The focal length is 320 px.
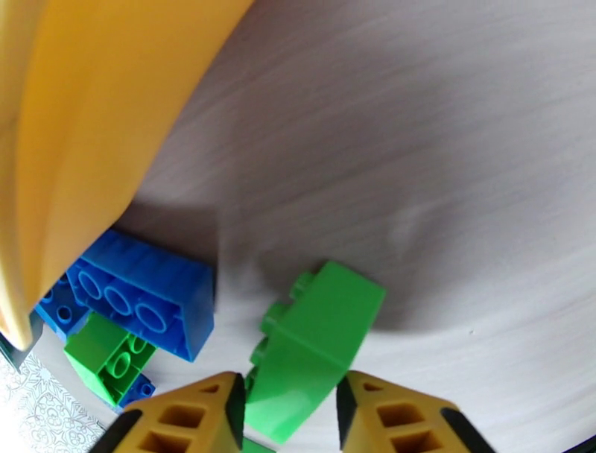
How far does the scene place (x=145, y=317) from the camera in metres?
0.096

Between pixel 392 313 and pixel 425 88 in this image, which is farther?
pixel 392 313

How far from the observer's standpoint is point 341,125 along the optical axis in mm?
70

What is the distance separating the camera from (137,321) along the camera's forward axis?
0.340 feet

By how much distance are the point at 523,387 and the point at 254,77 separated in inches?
6.20

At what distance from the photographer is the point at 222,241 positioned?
9.7 cm

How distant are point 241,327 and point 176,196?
56mm

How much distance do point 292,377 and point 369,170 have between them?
56 millimetres

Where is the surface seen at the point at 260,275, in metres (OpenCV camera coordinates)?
(-0.011, 0.014, 0.100)

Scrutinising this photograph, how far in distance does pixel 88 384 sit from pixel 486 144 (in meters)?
0.162

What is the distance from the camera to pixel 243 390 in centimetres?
8.8

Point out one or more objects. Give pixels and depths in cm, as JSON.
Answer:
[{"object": "green brick", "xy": [320, 336], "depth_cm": 7.2}]

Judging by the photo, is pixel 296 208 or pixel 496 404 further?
pixel 496 404

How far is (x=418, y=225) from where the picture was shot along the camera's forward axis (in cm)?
7.7

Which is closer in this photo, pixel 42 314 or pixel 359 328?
pixel 359 328

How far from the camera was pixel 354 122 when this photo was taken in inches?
2.71

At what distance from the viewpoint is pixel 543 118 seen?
53mm

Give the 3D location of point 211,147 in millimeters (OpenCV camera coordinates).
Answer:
(-23, -22, 82)
